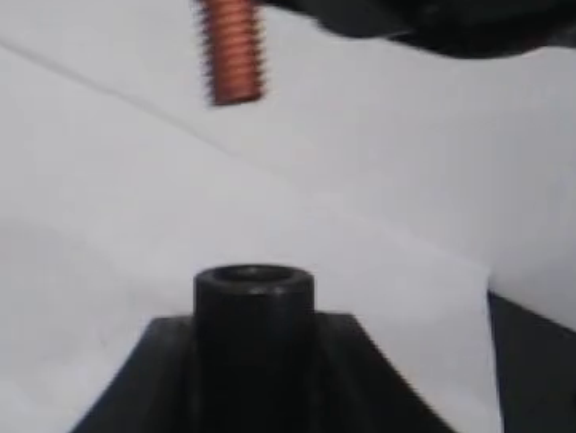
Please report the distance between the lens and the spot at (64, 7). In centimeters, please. about 67.5 cm
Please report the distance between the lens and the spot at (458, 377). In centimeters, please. about 61.9 cm
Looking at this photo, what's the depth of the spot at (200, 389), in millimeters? about 108 mm
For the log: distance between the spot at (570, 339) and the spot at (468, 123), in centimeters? about 22.1 cm
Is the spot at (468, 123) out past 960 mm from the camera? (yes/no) no
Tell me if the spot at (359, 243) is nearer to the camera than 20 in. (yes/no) no
